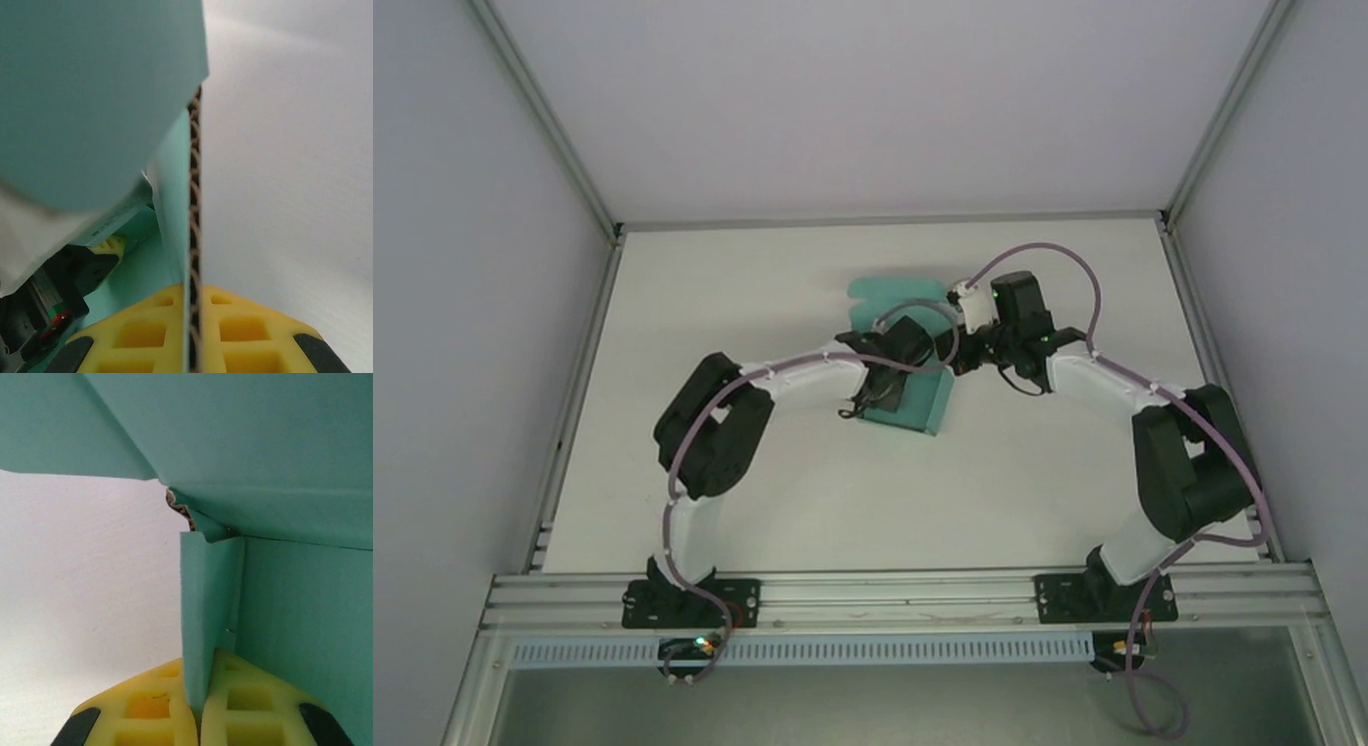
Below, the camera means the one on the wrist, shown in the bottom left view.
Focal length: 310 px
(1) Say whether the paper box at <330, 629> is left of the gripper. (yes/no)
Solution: no
